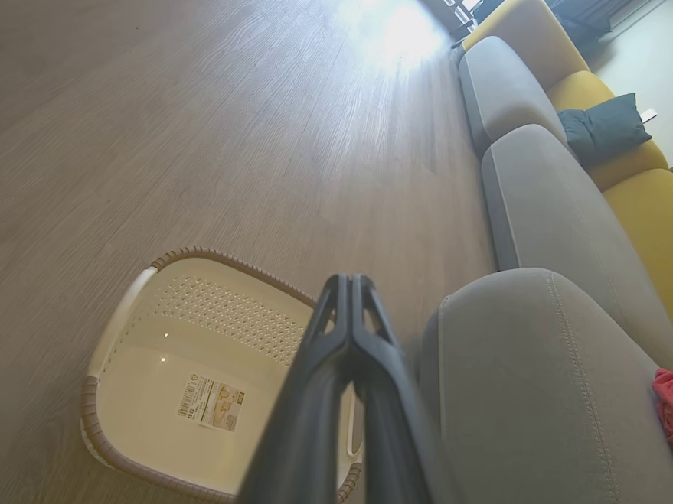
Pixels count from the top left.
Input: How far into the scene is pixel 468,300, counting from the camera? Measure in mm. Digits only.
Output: 694
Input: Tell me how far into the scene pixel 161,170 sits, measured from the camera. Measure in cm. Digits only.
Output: 62.6
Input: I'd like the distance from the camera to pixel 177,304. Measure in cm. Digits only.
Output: 48.1
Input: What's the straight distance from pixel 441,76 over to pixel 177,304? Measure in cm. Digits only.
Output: 202.3
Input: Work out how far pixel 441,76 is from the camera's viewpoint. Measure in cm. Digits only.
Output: 203.0
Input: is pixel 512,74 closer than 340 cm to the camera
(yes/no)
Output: yes
